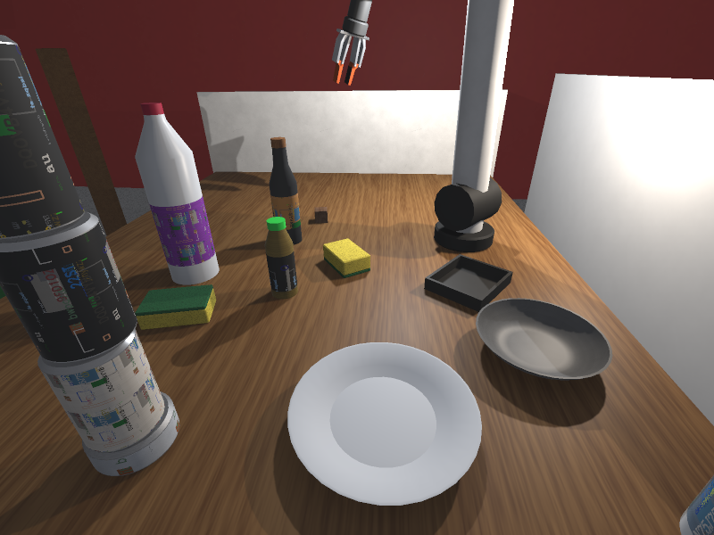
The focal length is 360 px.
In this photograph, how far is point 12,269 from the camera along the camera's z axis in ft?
0.824

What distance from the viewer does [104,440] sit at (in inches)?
13.18

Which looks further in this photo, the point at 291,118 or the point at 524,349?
the point at 291,118

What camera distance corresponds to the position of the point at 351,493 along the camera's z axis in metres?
0.323

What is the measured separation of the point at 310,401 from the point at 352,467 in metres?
0.092

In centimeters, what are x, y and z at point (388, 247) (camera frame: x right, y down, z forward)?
(7.2, -4.5, 81.4)

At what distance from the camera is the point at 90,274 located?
0.919ft

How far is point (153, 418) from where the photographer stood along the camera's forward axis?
0.363 m

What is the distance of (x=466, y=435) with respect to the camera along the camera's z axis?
0.378m

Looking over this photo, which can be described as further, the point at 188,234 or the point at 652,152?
the point at 652,152

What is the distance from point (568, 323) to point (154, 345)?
61.7cm

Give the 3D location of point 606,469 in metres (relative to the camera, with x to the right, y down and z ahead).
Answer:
(0.252, 0.204, 0.363)

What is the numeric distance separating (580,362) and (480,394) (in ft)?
0.502

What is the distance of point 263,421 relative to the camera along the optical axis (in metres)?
0.417

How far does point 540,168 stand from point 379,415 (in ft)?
3.912

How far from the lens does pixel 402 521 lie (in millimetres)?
324

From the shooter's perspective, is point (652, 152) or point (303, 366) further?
point (652, 152)

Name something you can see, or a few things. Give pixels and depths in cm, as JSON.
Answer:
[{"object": "bowl", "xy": [543, 339], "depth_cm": 53.0}, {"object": "bottle", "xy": [285, 190], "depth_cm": 76.5}, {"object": "can", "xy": [108, 396], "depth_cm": 31.7}]
